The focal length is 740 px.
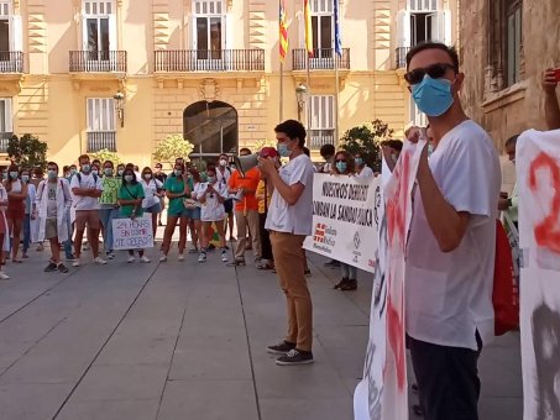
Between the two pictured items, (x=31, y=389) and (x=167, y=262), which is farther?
(x=167, y=262)

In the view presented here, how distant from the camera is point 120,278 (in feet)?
38.1

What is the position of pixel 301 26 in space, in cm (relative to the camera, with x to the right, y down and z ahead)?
(101, -891, 3583)

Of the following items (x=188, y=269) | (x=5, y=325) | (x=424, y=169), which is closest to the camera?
(x=424, y=169)

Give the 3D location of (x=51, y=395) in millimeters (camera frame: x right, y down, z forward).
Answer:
(-1683, 1370, 5355)

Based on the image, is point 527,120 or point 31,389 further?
point 527,120

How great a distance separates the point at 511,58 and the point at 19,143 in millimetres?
24329

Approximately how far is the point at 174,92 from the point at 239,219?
918 inches

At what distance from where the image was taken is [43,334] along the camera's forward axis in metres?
7.50

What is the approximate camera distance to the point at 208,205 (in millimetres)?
14788

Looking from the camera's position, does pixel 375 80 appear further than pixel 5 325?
Yes

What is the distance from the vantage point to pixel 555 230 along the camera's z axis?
2.36 meters

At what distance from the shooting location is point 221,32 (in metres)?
35.8

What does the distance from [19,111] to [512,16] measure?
28.4 meters

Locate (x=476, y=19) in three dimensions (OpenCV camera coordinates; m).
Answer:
(3.72, -3.62, 14.13)

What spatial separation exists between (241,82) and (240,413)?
32058 mm

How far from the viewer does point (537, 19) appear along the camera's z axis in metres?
11.1

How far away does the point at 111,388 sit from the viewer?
5532mm

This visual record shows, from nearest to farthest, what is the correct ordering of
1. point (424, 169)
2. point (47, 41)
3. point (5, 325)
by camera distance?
point (424, 169) → point (5, 325) → point (47, 41)

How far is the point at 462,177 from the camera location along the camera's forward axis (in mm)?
2770

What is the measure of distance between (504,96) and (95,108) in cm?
2682

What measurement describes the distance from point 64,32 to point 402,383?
35738mm

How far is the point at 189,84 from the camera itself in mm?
36155
